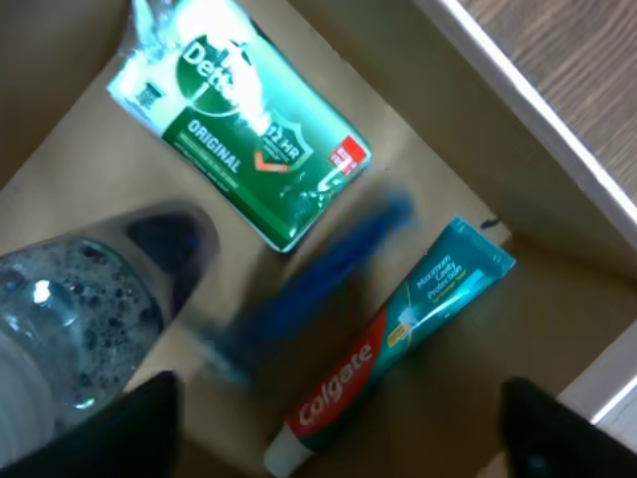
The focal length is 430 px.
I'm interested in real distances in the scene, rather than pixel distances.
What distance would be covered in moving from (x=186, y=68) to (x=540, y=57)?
0.151 m

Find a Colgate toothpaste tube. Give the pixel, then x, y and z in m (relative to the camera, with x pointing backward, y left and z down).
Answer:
[397, 348], at (-0.193, -0.036, 0.049)

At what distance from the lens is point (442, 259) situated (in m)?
0.190

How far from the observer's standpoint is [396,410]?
0.586ft

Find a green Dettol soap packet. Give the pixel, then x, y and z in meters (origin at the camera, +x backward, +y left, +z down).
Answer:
(243,126), at (-0.158, 0.027, -0.041)

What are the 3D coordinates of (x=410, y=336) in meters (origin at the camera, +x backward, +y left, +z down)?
(-0.192, -0.042, 0.044)

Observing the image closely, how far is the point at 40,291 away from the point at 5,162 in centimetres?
10.6

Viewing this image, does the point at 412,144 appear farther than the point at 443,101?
Yes

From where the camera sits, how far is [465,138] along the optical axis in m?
0.144

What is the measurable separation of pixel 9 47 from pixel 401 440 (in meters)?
0.181

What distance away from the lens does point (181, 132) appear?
0.159 meters

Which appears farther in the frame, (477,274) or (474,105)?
(477,274)

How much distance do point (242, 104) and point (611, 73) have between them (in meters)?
0.168

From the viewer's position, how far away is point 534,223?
0.162 metres

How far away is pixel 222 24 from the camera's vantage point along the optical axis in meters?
0.153

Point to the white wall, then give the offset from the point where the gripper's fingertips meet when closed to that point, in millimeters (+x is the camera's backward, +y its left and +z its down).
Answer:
[555, 146], offset (-1, -50, -55)

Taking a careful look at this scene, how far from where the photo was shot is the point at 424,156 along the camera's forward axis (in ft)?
0.634

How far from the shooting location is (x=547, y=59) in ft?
0.614

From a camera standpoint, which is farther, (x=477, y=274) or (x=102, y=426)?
(x=477, y=274)

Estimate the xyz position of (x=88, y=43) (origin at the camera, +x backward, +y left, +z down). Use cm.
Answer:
(-15.8, 8.2, -7.0)

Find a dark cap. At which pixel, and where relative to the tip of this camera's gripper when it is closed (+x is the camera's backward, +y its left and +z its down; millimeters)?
[170, 244], offset (-53, 54, -32)
